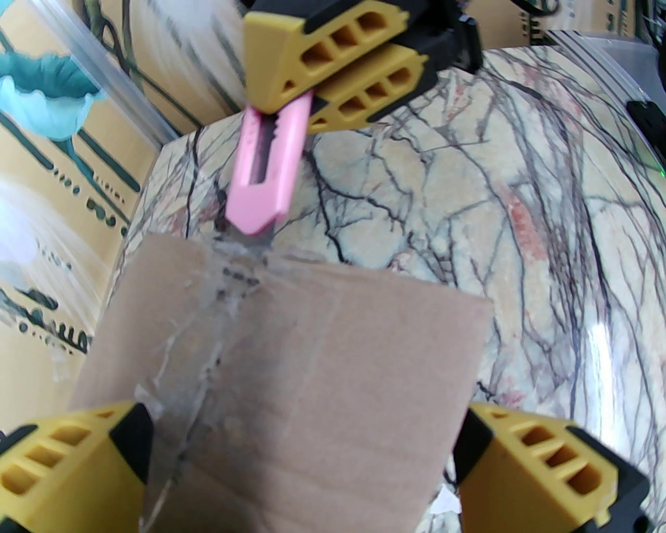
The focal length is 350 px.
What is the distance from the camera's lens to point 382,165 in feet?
1.099

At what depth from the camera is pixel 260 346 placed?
93 millimetres

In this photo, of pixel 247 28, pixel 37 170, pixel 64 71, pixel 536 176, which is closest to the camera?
pixel 247 28

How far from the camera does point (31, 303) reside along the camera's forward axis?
0.330 m

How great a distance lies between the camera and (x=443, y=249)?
10.40 inches

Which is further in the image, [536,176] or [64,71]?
[64,71]

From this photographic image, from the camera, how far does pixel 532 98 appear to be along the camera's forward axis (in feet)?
0.978

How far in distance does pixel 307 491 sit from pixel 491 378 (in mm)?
184

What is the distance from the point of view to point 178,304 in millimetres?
110

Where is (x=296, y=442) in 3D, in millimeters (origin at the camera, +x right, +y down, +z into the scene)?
(-1, 46, 77)

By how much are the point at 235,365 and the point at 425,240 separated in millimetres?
222

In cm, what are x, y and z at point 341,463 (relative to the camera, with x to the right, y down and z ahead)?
(0.9, 4.9, 7.0)

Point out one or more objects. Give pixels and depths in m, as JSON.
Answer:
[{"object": "pink utility knife", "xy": [264, 167], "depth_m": 0.121}]

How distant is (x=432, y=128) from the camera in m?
0.334

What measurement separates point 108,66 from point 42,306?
0.412m

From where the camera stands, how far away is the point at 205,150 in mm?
494

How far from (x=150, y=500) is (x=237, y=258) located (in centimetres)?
8.5

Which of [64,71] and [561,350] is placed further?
[64,71]
